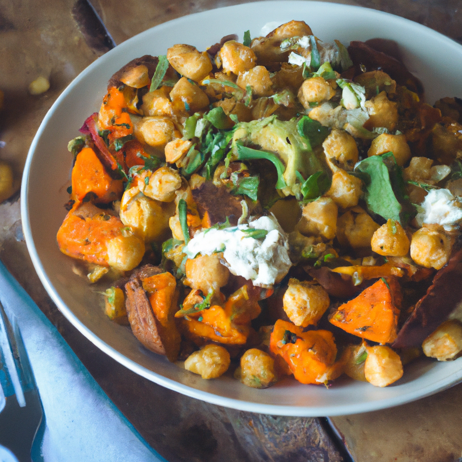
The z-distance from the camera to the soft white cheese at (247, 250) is 16 cm.
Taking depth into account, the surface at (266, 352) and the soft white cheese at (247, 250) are 3 cm apart.
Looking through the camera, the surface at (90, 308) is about 18 cm away.
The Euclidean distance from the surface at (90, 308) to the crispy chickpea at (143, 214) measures 3 cm.
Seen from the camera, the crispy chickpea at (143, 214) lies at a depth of 17 cm.
